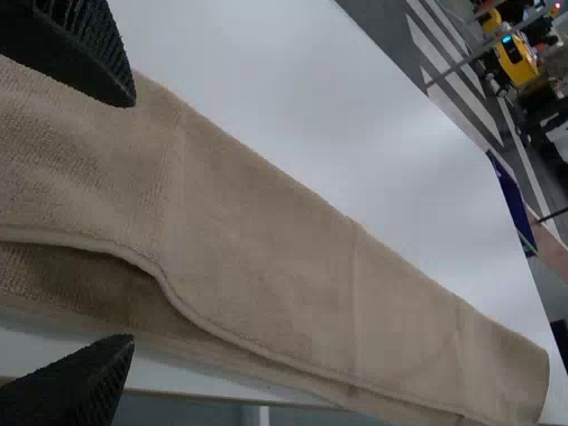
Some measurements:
What depth would a depth sensor at the camera report for the towel at [277, 224]? A rough figure will do. Answer: 0.36 metres or so.
Tell me the distance from the camera to point [61, 139]. A rough figure will do. Answer: Close to 0.26 metres.
Depth order question: does point [327, 371] come after point [138, 332] going away from the camera? Answer: Yes.
